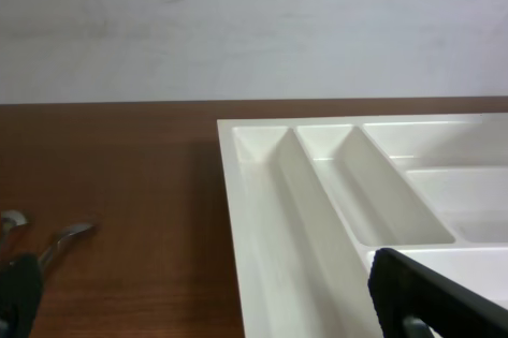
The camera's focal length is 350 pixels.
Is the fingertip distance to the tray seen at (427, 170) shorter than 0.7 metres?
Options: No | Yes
Yes
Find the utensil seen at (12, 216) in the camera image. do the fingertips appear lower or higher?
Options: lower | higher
lower
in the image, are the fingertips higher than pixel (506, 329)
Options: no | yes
yes
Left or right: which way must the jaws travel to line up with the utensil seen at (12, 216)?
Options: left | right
left
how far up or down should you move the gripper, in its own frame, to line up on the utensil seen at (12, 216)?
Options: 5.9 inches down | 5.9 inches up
5.9 inches down
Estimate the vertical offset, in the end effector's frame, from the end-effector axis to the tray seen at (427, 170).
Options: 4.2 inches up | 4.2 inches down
4.2 inches down
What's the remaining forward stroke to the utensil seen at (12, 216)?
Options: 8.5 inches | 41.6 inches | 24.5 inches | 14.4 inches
8.5 inches
